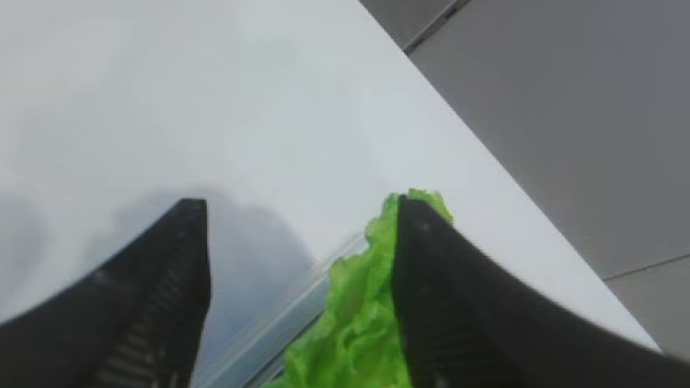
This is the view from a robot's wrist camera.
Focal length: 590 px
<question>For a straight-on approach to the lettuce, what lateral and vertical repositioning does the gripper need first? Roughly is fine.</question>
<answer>0 inches to the right and 2 inches down to line up with the lettuce.</answer>
